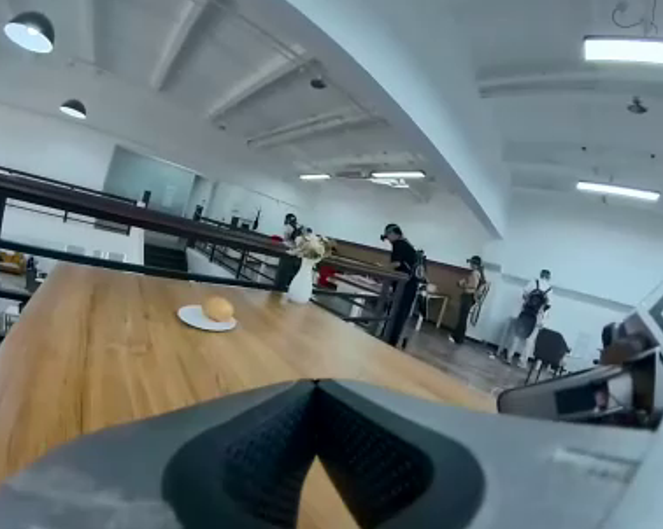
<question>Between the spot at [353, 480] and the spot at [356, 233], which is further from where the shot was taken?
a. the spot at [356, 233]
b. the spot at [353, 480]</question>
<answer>a</answer>
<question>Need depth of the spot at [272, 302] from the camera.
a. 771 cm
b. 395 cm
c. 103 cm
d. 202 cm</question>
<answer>c</answer>
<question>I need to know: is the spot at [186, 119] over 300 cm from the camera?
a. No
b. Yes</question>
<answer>b</answer>
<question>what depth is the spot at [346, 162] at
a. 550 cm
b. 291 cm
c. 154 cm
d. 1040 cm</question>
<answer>a</answer>
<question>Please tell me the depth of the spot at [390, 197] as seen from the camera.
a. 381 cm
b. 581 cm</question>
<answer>b</answer>
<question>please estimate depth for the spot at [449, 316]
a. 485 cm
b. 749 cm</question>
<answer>a</answer>
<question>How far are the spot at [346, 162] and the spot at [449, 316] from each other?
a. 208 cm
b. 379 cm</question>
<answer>b</answer>
